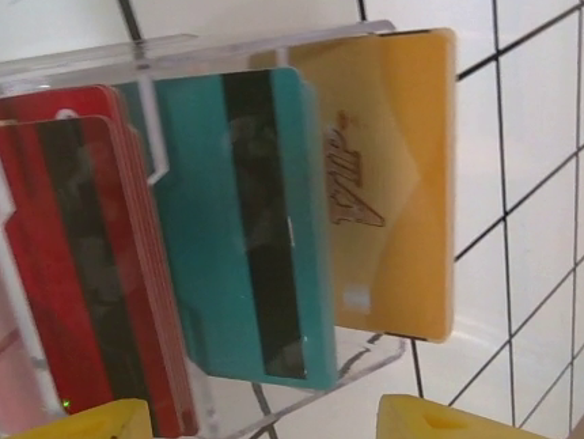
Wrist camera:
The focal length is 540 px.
The range from the camera to the surface at (x=254, y=367) is 152 mm.
The distance from the surface at (x=499, y=45) to the surface at (x=18, y=53) is 246 mm.
The offset in depth of the surface at (x=499, y=45) relative to the surface at (x=102, y=155) is 185 mm.
Between the surface at (x=231, y=396) and the surface at (x=488, y=139), the nearer to the camera turns out to be the surface at (x=231, y=396).
The estimated depth of the surface at (x=126, y=229) from the camera is 115 mm.
The distance separating the surface at (x=254, y=367) and the surface at (x=231, y=396) is roughly 66 mm.
The real-world distance between the surface at (x=126, y=229) and the surface at (x=102, y=155) is approximately 17 mm.
